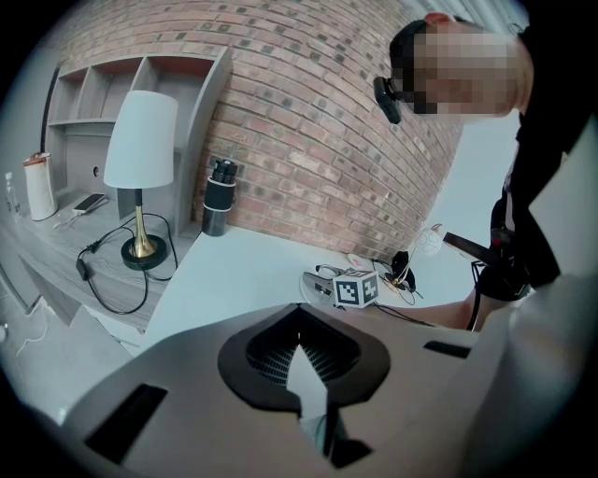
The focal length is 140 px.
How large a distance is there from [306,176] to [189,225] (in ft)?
1.631

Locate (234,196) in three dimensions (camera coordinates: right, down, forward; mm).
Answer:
(-243, -157, 516)

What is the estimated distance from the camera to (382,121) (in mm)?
470

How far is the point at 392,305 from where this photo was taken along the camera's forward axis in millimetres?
521

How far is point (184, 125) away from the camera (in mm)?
259

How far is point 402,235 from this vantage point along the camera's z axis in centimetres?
86.3

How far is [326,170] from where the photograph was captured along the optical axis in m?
0.543

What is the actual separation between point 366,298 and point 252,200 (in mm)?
503

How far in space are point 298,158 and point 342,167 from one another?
0.633ft

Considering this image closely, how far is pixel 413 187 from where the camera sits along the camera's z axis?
68.0 cm

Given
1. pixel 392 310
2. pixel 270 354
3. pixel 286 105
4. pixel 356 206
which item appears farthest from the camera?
pixel 356 206

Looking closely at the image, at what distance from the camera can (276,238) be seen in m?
0.631

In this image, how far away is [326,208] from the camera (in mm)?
631

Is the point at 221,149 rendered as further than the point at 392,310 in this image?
Yes

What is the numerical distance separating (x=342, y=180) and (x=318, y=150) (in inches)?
6.60

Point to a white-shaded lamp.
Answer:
[141,142]

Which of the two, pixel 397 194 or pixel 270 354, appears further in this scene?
pixel 397 194

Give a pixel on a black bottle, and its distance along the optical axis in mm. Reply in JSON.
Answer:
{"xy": [220, 195], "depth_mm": 385}

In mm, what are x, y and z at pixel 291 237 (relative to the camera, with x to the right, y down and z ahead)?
(-30, 5, 665)
